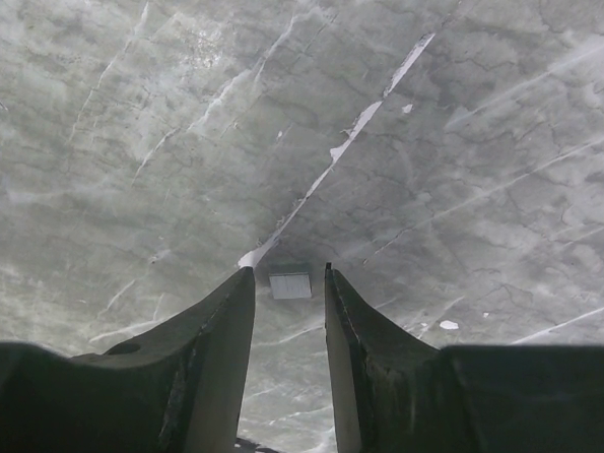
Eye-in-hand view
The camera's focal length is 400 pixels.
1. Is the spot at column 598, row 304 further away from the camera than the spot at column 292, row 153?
yes
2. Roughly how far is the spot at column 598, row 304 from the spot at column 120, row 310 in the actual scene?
198 mm
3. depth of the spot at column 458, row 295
159 mm
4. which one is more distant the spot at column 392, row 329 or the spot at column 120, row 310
the spot at column 120, row 310
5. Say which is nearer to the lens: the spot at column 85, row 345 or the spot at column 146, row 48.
the spot at column 146, row 48
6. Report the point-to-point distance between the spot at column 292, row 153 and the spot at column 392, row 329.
65 mm
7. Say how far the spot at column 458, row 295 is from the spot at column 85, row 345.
169 mm
